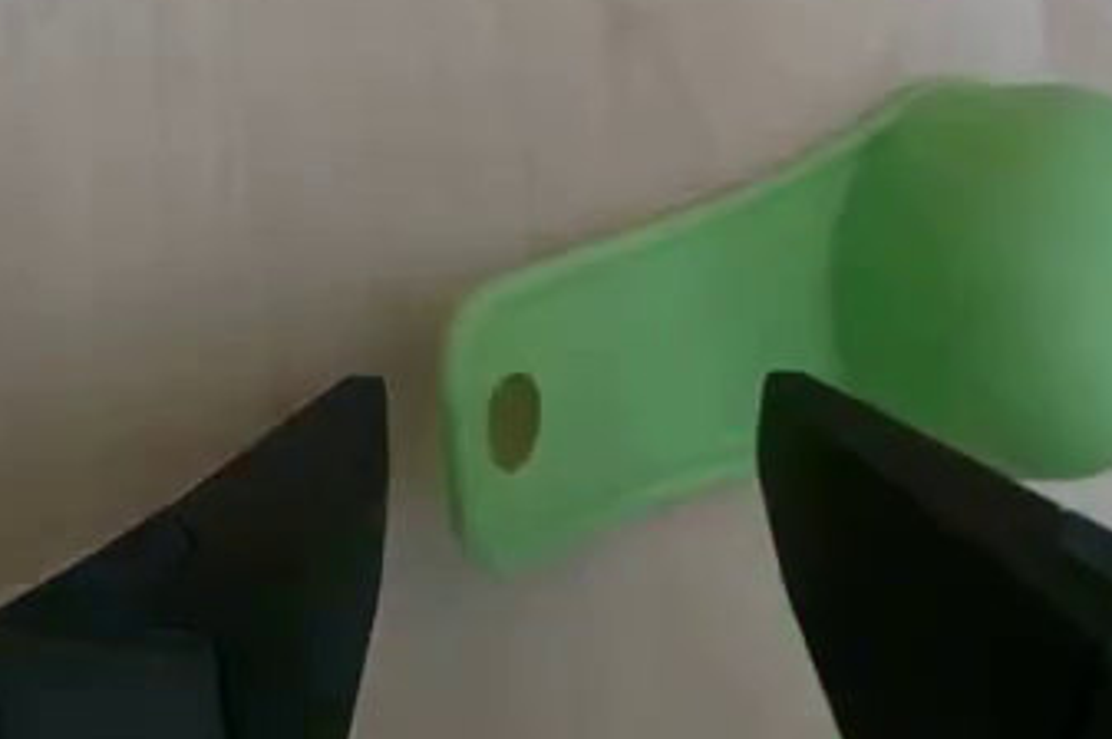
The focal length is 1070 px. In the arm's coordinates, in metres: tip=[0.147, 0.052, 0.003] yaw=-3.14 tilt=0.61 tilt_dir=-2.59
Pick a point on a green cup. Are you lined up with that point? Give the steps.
Green cup: pixel (1024, 278)
Where the gripper would land if lowered vertically: (513, 401)
Error right in the picture ≈ 0.059 m
Error up in the picture ≈ 0.013 m
Picture right, in the arm's axes = (cos(yaw), sin(yaw)) = (cos(-3.14), sin(-3.14)) = (-1.000, -0.002)
Picture up, in the arm's axes = (-sin(yaw), cos(yaw)) = (0.002, -1.000)
Move = error right × picture right + error up × picture up = 0.059 × (-1.000, -0.002) + 0.013 × (0.002, -1.000) = (-0.059, -0.013) m
Target = tip + move = (0.147, 0.052) + (-0.059, -0.013) = (0.088, 0.039) m
Distance to move = √((-0.059)² + (-0.013)²) = 0.060 m
Lined up (within 0.02 m)? 0.060 ≥ 0.02, so no
